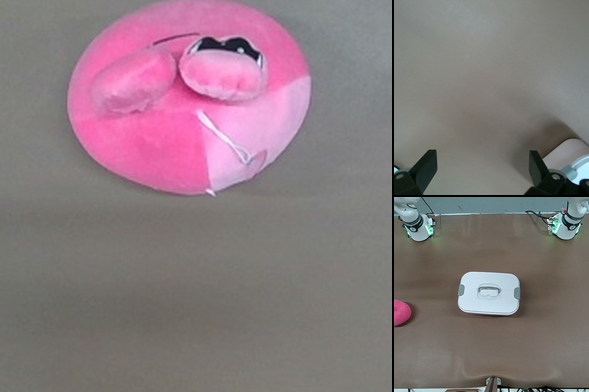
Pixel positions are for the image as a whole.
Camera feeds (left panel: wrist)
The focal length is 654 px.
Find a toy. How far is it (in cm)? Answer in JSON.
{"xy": [194, 94], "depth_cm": 43.3}
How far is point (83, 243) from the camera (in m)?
0.61
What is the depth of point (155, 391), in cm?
63.7
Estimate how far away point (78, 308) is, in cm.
62.4
